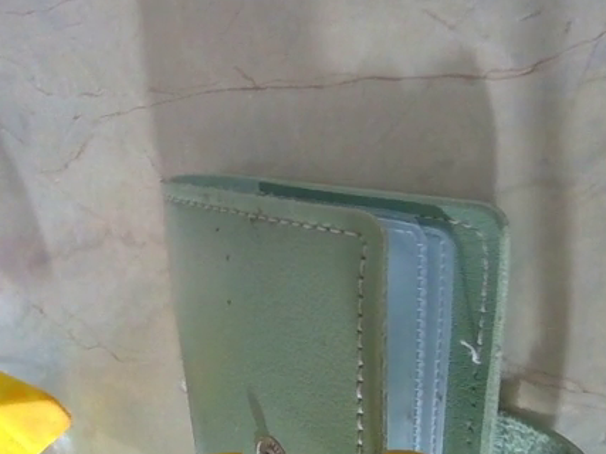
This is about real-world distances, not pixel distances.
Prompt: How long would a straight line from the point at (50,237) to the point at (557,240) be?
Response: The distance separating the point at (50,237) and the point at (557,240) is roughly 17.4 centimetres.

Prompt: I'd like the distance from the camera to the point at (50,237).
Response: Looking through the camera, the point at (50,237) is about 20.3 centimetres away.

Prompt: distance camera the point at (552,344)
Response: The distance from the camera to the point at (552,344) is 9.8 centimetres.

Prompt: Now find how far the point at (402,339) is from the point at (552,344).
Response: The point at (552,344) and the point at (402,339) sit about 2.7 centimetres from each other.

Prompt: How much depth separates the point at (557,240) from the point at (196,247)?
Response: How much farther the point at (196,247) is than the point at (557,240) from the camera: 2.1 centimetres.

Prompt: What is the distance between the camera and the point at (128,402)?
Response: In this image, the depth of the point at (128,402) is roughly 19.6 centimetres.

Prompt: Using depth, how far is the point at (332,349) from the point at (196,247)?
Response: The point at (332,349) and the point at (196,247) sit about 3.9 centimetres from each other.

